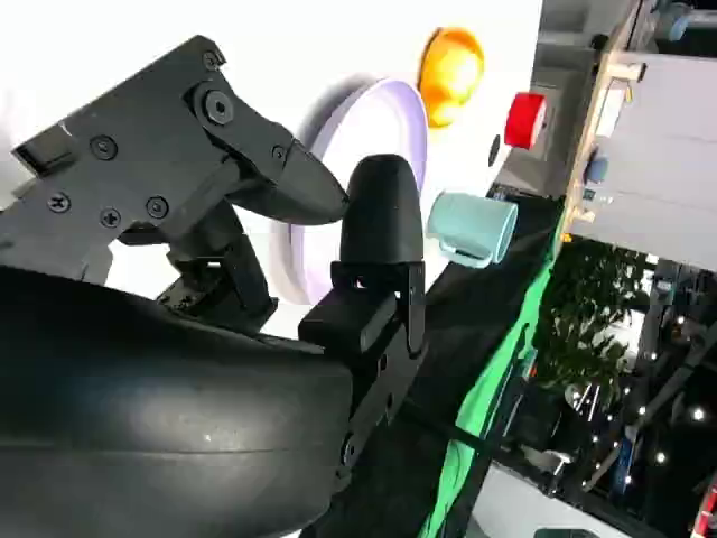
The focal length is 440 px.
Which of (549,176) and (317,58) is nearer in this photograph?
(317,58)

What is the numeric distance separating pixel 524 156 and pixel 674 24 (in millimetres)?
854

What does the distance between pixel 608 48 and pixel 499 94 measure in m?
1.191

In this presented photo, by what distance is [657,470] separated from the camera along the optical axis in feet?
13.974

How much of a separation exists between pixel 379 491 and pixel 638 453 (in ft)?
15.291

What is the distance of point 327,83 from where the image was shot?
295 mm

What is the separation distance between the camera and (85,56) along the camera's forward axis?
0.533 feet

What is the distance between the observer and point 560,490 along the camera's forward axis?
2.641 ft

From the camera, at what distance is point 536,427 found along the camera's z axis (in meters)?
3.122

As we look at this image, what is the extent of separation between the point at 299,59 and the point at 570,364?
4112mm

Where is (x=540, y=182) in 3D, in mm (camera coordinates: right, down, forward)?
(816, -410, 1964)

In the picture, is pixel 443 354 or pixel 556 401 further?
pixel 556 401

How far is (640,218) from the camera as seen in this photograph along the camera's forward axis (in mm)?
2139

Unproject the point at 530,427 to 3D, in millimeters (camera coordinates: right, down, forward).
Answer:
(1240, 1116, 3153)

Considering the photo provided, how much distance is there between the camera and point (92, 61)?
0.165 m

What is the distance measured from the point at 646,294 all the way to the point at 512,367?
3.552 metres

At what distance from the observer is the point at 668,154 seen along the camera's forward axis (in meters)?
1.870

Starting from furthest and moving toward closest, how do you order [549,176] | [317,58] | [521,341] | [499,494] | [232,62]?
[549,176]
[499,494]
[521,341]
[317,58]
[232,62]

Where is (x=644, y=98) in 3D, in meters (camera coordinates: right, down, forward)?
(1.157, -0.710, 1.757)

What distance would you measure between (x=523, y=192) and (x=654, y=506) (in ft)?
15.137

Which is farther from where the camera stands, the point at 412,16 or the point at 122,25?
the point at 412,16

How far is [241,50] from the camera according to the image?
0.223 m

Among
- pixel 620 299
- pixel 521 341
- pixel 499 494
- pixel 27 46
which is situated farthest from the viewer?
pixel 620 299
